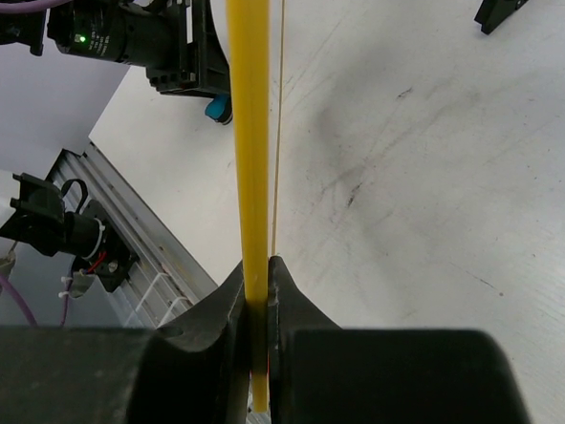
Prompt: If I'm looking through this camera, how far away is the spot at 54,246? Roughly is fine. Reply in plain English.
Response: Around 51 cm.

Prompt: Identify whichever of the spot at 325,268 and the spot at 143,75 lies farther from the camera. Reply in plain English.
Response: The spot at 143,75 sits farther back.

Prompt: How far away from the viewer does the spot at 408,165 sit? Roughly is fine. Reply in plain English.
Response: Estimated at 34 cm.

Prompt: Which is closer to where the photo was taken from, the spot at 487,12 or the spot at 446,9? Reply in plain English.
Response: The spot at 487,12, by the look of it.

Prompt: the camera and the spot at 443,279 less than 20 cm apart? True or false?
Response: False.

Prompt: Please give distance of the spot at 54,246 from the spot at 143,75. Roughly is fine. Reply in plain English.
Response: Close to 37 cm.

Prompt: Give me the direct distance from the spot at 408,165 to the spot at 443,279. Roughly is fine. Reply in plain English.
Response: 11 cm

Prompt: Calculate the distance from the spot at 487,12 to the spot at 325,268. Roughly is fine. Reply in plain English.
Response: The distance is about 26 cm.

